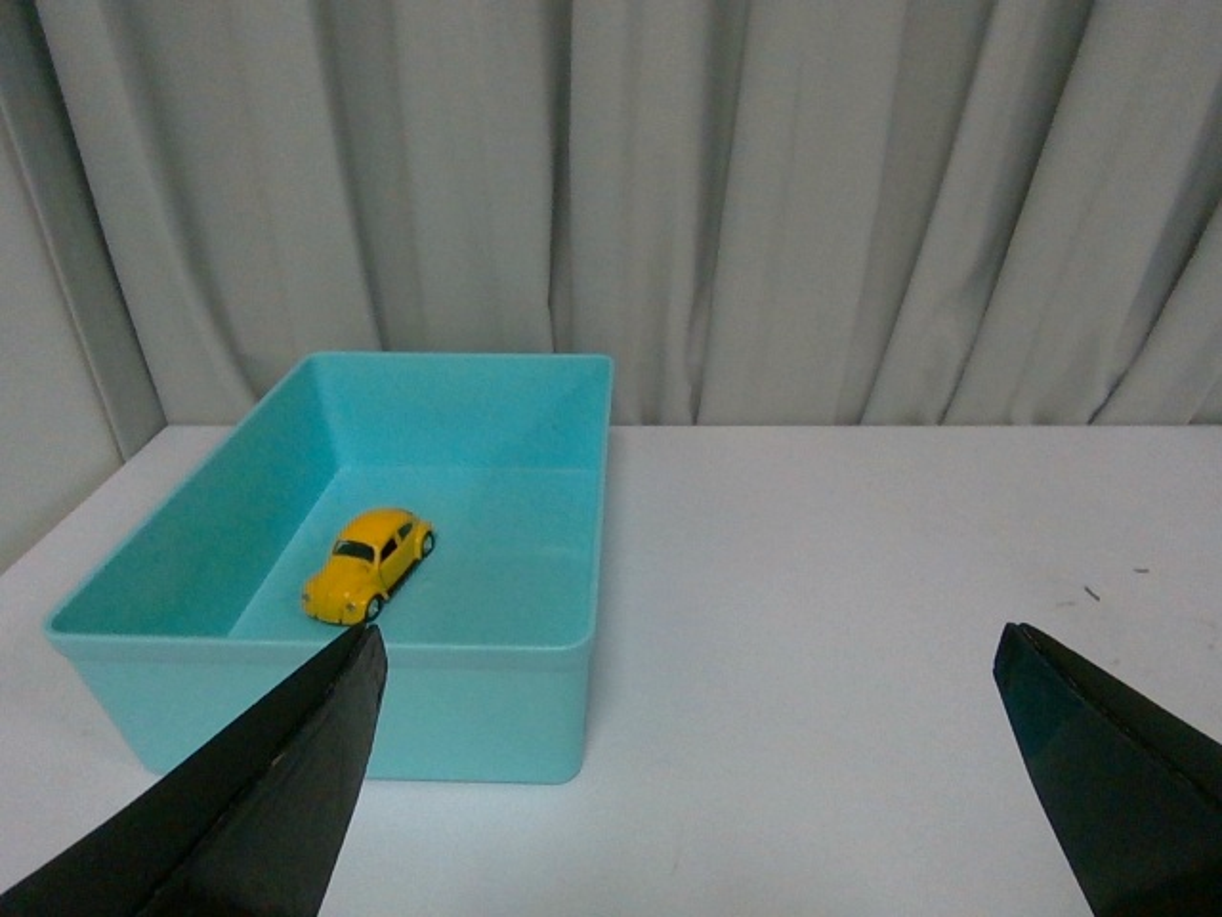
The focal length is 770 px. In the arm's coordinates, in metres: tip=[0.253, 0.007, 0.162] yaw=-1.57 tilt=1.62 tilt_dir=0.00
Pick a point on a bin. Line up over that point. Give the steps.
Bin: pixel (478, 707)
Spot straight below the gripper: below the picture
Gap right in the picture ~ -0.062 m
Gap up in the picture ~ 0.168 m
Picture right, in the arm's axes = (cos(yaw), sin(yaw)) = (cos(-1.57), sin(-1.57)) = (0.001, -1.000)
Picture up, in the arm's axes = (-sin(yaw), cos(yaw)) = (1.000, 0.001)
Move = gap right * picture right + gap up * picture up = -0.062 * (0.001, -1.000) + 0.168 * (1.000, 0.001) = (0.168, 0.062) m
Goal = tip + move = (0.253, 0.007) + (0.168, 0.062) = (0.421, 0.069) m
Distance to move = sqrt(0.168**2 + 0.062**2) = 0.179 m
Lined up to begin with (within 0.02 m)? 0.179 >= 0.02, so no
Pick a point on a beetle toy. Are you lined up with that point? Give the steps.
Beetle toy: pixel (369, 562)
Spot straight below the gripper: below the picture
Gap right in the picture ~ -0.147 m
Gap up in the picture ~ 0.299 m
Picture right, in the arm's axes = (cos(yaw), sin(yaw)) = (cos(-1.57), sin(-1.57)) = (0.001, -1.000)
Picture up, in the arm's axes = (-sin(yaw), cos(yaw)) = (1.000, 0.001)
Move = gap right * picture right + gap up * picture up = -0.147 * (0.001, -1.000) + 0.299 * (1.000, 0.001) = (0.299, 0.147) m
Goal = tip + move = (0.253, 0.007) + (0.299, 0.147) = (0.552, 0.154) m
Distance to move = sqrt(0.299**2 + 0.147**2) = 0.333 m
Lined up (within 0.02 m)? 0.333 >= 0.02, so no
